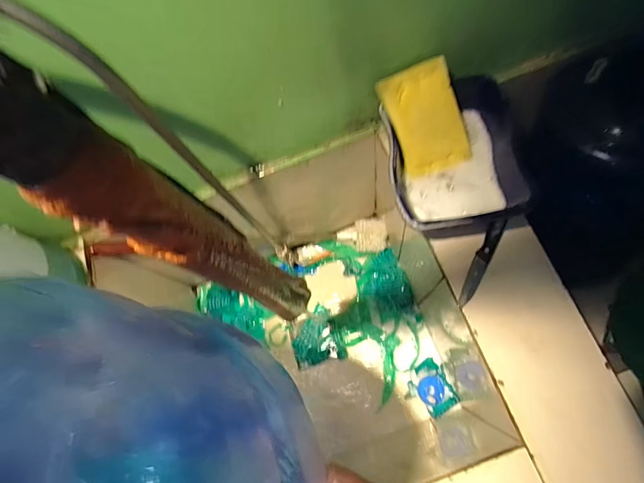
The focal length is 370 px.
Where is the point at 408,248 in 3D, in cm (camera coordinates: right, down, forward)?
(20.3, 1.6, 85.7)

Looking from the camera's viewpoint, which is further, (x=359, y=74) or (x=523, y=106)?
(x=523, y=106)

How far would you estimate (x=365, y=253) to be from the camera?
891 millimetres

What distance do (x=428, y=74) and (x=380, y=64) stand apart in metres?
0.067

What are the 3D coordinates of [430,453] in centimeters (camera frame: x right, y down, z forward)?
(22.5, 43.7, 75.4)

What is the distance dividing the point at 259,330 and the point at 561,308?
0.634 metres

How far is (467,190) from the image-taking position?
1.650 feet

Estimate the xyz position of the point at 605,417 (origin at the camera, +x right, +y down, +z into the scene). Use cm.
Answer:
(34.0, 21.0, 43.1)

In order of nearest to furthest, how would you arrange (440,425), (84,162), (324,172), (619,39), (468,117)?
(84,162), (468,117), (619,39), (440,425), (324,172)

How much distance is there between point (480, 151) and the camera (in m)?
0.518

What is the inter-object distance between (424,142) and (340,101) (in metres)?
0.131

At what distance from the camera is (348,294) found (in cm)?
88.1

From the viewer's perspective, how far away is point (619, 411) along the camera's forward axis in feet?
1.405

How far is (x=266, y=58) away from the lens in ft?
1.446

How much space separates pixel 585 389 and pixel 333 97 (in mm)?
495

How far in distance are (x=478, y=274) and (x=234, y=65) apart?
40.5 centimetres

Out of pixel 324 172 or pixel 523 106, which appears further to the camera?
pixel 324 172

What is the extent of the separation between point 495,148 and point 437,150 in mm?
80

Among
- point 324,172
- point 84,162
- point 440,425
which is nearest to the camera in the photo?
point 84,162

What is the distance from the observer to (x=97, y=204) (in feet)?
0.446

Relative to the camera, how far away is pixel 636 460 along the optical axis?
413 mm

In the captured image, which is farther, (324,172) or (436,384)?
(324,172)

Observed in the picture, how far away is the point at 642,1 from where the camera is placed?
0.574 meters
